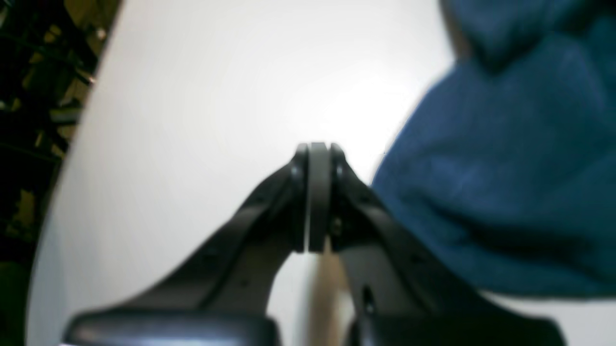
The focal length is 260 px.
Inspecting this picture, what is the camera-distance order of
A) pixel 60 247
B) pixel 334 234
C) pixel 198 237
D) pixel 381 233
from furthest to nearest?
pixel 60 247 → pixel 198 237 → pixel 334 234 → pixel 381 233

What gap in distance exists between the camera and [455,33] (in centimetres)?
12.5

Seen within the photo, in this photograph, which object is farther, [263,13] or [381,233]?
[263,13]

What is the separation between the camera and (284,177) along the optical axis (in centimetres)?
9.4

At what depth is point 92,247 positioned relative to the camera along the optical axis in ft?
0.671

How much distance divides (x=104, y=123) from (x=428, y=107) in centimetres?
30.4

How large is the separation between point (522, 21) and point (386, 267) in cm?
12.4

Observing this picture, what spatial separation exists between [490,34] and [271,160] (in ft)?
0.400

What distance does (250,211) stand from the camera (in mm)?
77

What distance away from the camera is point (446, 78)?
0.395 feet

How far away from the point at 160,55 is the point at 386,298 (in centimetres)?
29.6

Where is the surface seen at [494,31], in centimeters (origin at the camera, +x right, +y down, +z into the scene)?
(8.0, -6.4, 11.5)

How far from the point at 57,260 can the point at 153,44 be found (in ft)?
0.731

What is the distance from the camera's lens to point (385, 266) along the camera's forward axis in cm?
6.5

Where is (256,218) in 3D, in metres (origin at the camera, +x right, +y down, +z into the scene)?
(-0.016, 0.012, 0.074)

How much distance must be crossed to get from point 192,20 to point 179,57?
0.042 meters

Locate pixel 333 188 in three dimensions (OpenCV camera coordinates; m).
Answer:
(0.008, 0.005, 0.097)

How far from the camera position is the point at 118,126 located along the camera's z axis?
0.249 m

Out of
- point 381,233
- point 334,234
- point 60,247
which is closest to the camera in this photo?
point 381,233

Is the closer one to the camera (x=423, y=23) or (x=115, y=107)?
(x=423, y=23)

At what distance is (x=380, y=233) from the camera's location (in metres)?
0.070

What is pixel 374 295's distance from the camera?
2.84 inches

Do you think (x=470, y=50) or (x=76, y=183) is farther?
(x=76, y=183)
